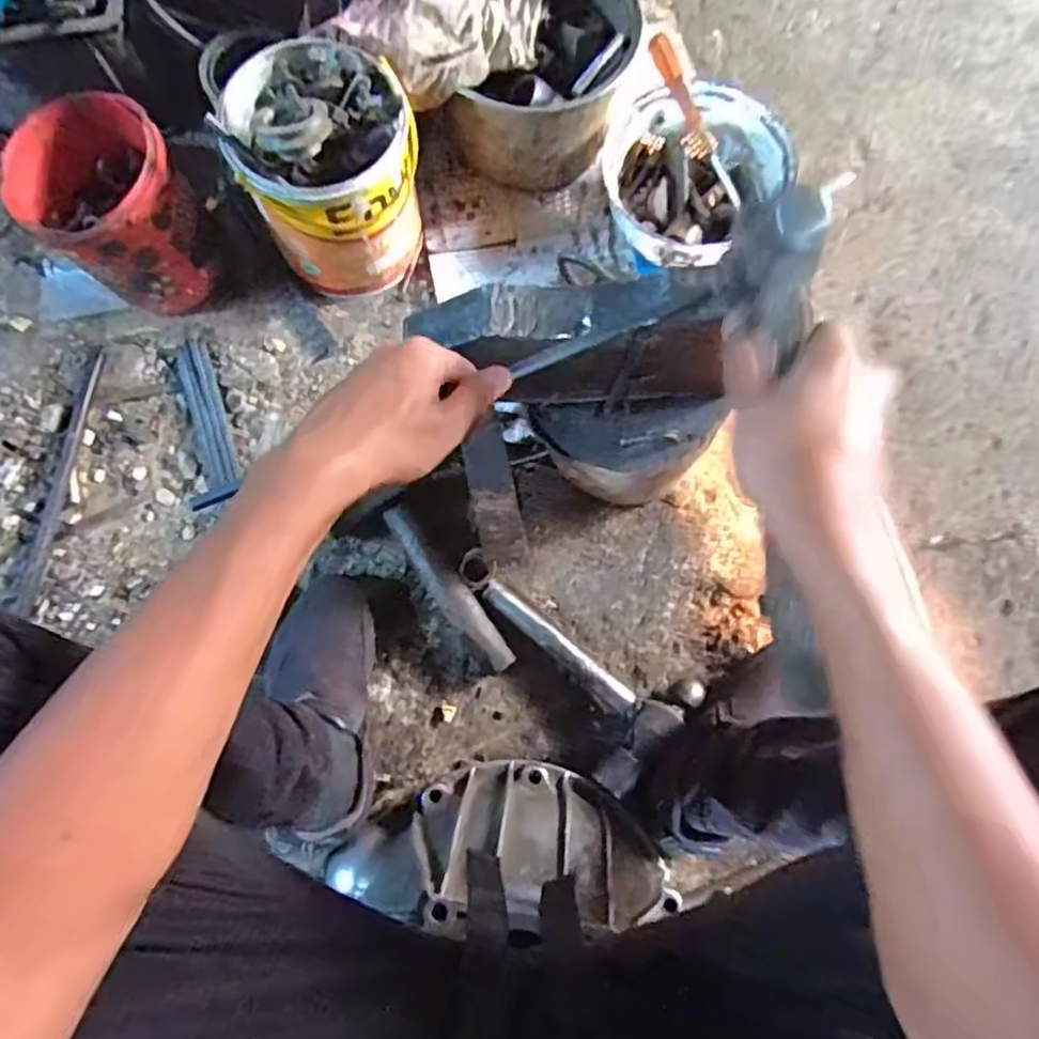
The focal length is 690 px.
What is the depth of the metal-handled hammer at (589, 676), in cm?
70.6
